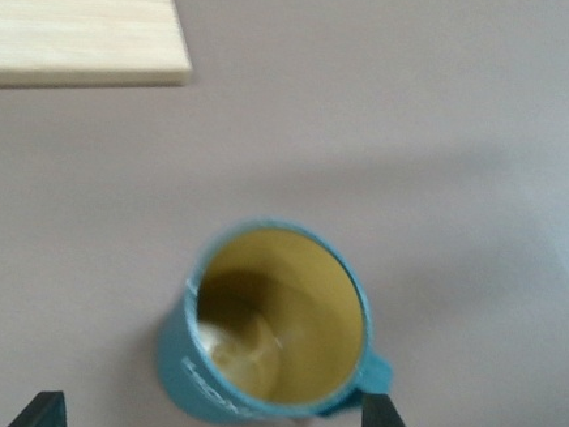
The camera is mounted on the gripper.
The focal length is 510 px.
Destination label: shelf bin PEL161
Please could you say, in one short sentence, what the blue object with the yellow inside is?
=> It is a cup with a handle, also known as a mug.
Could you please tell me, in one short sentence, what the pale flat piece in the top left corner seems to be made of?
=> It seems to be made of wood.
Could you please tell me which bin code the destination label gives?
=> PEL161
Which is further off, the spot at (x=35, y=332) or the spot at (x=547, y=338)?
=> The spot at (x=547, y=338)
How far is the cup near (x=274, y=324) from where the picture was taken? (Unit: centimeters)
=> 29.7 cm
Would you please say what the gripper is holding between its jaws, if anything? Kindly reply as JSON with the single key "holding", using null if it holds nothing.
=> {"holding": null}
